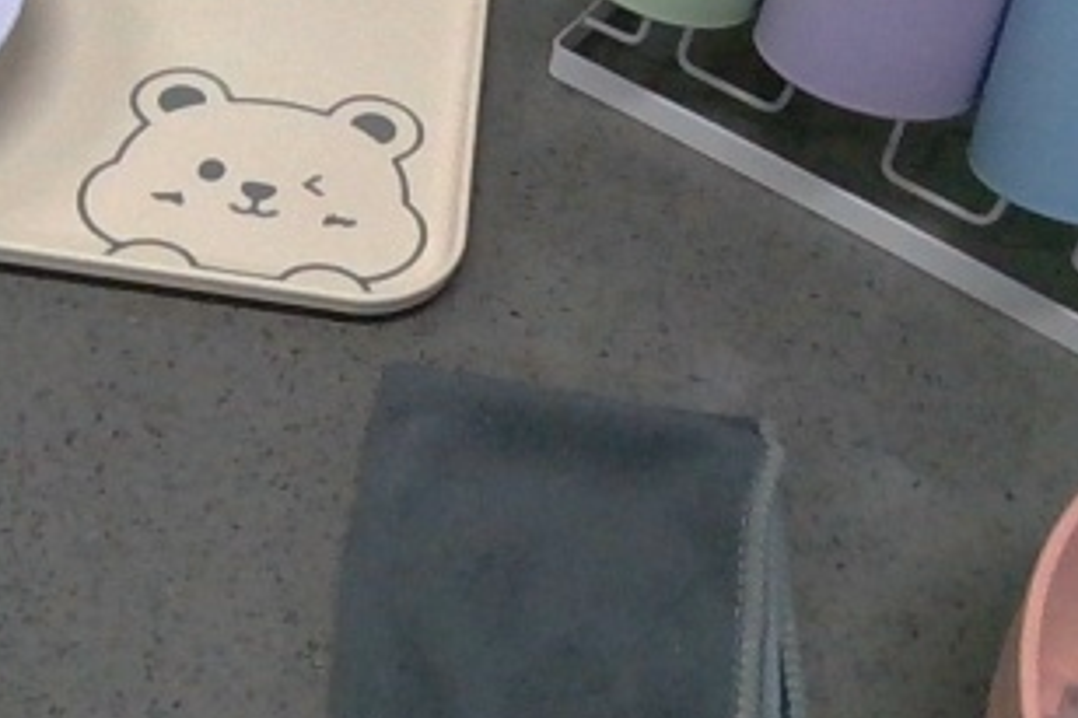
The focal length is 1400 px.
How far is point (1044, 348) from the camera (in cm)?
48.1
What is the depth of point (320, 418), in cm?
41.9
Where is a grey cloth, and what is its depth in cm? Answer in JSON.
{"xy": [565, 625], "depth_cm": 37.1}
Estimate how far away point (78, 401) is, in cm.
41.3
